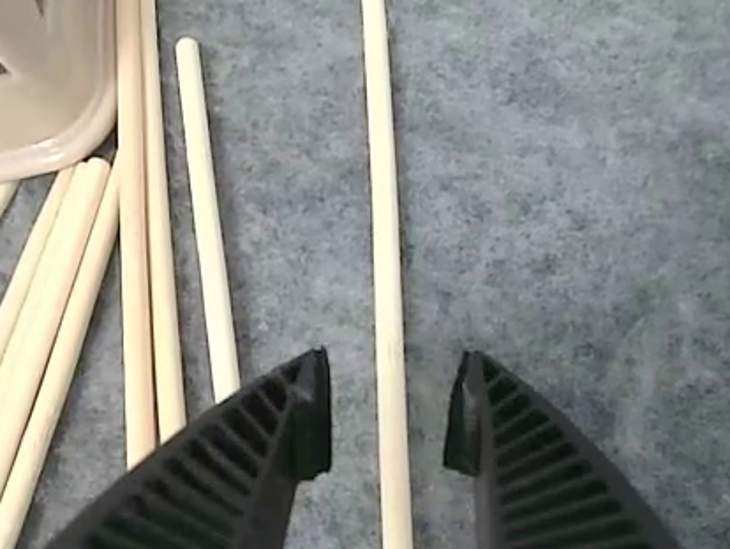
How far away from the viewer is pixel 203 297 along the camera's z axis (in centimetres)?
18.0

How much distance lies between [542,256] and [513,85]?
0.141ft

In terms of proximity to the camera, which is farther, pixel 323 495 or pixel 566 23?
pixel 566 23

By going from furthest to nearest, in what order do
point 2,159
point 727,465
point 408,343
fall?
1. point 2,159
2. point 408,343
3. point 727,465

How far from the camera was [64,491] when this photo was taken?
17.4 centimetres

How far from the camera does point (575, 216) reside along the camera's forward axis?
0.171 metres

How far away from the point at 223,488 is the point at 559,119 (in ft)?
0.386

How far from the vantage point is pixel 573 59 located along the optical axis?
183 millimetres

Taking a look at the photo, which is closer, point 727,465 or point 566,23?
point 727,465

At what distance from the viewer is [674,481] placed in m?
0.150

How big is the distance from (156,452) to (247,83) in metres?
0.119

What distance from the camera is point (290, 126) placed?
193mm

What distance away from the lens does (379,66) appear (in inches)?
7.51

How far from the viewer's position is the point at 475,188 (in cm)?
17.8

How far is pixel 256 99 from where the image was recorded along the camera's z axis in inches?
7.76

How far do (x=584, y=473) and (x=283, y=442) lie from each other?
0.041m

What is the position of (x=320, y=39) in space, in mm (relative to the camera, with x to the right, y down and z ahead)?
(-11, -59, 199)

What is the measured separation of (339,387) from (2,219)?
3.83 inches

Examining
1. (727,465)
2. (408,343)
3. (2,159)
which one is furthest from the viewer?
(2,159)

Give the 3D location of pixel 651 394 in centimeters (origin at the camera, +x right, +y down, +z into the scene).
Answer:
(5.6, 2.4, 15.6)

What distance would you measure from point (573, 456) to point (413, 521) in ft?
0.202

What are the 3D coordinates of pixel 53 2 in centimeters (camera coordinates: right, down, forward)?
(-7.0, -6.1, 18.1)
